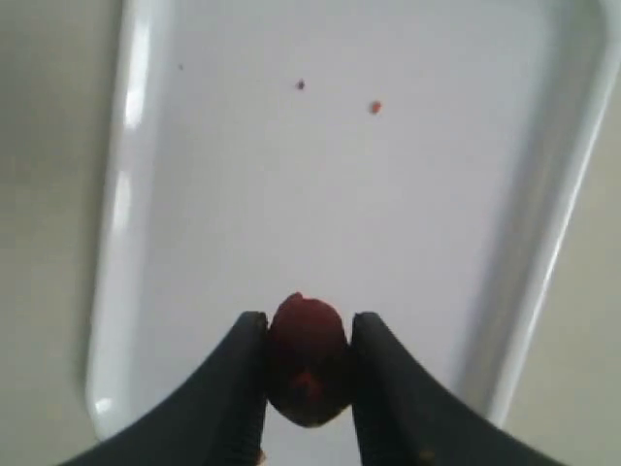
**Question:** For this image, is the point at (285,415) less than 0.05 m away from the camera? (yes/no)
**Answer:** No.

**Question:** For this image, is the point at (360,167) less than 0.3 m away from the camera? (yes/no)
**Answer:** Yes.

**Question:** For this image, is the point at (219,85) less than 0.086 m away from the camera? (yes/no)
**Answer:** No.

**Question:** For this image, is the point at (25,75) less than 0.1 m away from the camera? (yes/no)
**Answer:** No.

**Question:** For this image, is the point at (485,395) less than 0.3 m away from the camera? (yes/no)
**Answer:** Yes.

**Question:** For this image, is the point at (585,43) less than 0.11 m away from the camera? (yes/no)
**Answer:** No.

